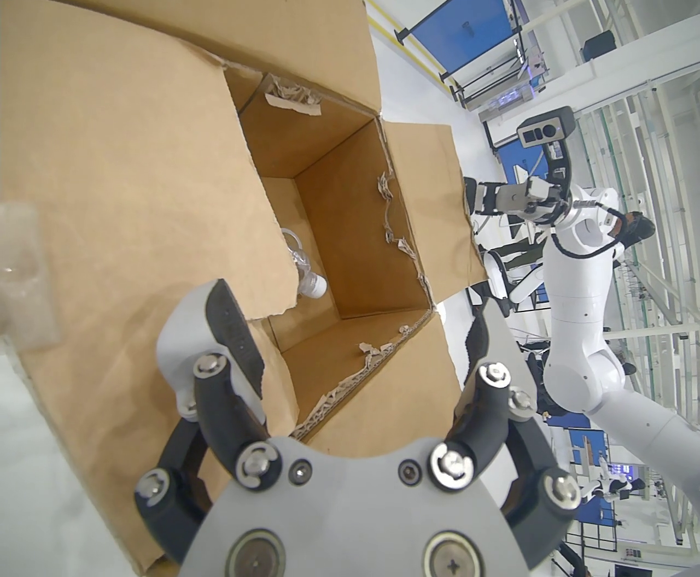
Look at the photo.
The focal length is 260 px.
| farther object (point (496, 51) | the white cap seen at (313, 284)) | Point (496, 51) |
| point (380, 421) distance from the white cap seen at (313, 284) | 0.180 m |
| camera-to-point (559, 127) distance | 0.321 m |
